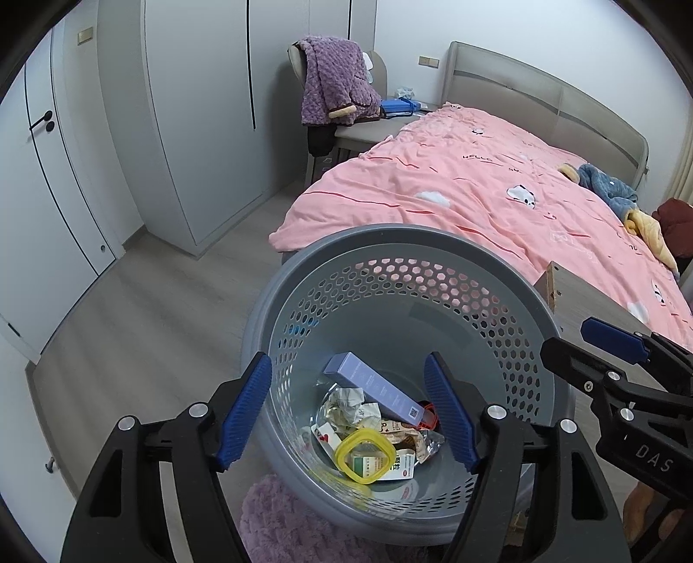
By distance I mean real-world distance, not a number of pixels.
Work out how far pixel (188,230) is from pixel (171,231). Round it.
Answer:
About 19 cm.
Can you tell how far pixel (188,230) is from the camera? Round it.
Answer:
About 102 cm.
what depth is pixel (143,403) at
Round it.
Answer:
About 69 cm.
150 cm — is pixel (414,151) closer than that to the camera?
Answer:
Yes.
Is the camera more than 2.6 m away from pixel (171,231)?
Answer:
No.
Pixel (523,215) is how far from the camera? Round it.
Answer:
About 49 cm.
